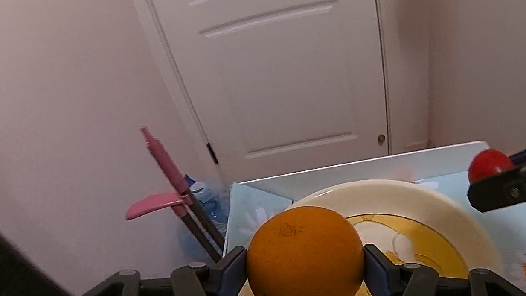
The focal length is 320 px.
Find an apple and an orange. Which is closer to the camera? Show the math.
Apple: pixel (490, 162), depth ≈ 15.9 cm
Orange: pixel (305, 257), depth ≈ 12.5 cm
Depths: 12.5 < 15.9
Closer to the camera: orange
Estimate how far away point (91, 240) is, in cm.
60.9
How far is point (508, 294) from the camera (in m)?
0.077
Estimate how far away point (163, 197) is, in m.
0.450
